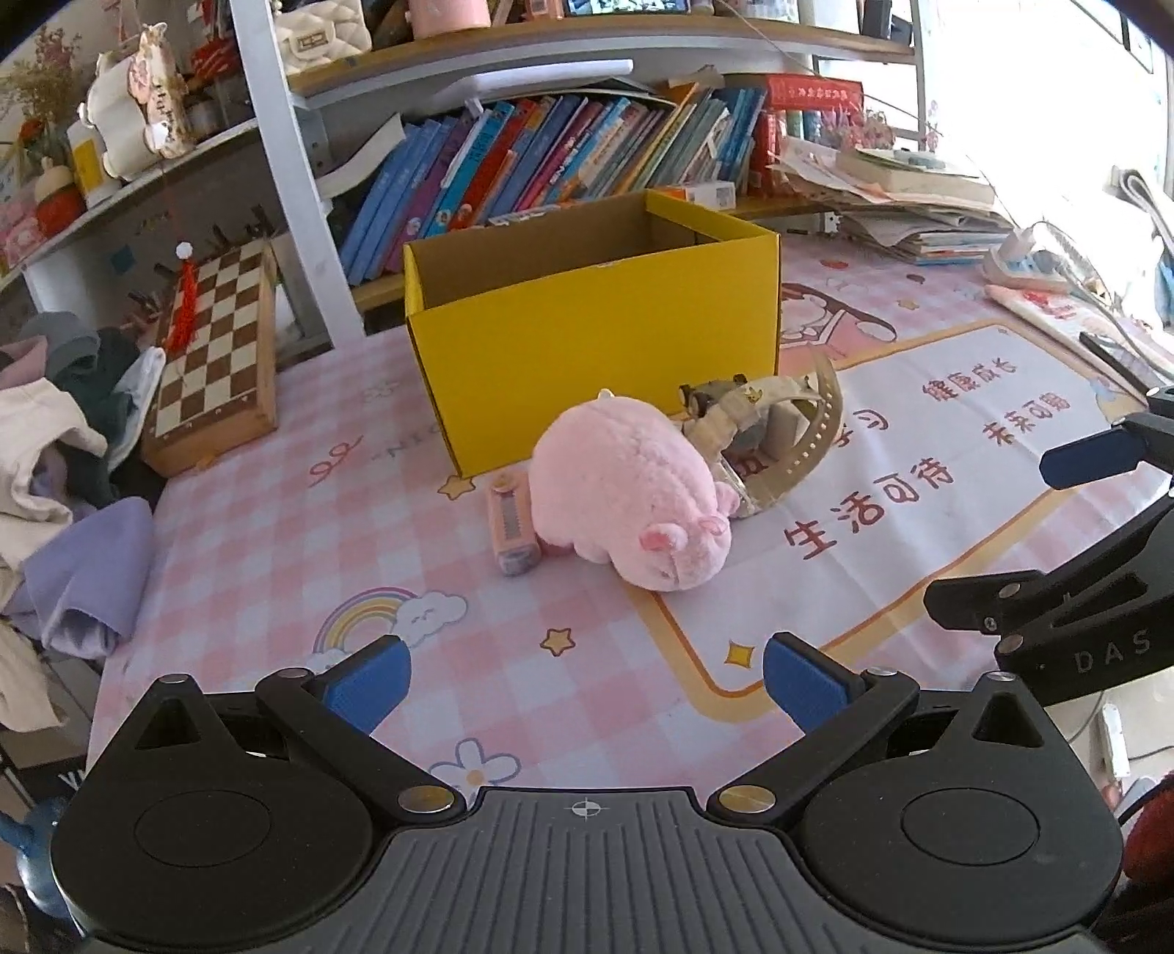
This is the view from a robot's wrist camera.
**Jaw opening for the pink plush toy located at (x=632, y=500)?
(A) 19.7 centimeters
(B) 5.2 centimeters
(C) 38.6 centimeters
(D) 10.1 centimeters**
(D) 10.1 centimeters

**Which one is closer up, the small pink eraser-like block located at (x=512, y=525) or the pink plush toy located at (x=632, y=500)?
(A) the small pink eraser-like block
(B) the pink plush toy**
(B) the pink plush toy

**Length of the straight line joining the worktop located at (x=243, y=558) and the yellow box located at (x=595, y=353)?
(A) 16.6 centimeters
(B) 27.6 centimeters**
(B) 27.6 centimeters

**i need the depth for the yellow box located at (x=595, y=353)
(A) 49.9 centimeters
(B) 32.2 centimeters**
(B) 32.2 centimeters

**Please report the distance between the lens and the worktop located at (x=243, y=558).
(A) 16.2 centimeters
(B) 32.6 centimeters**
(B) 32.6 centimeters

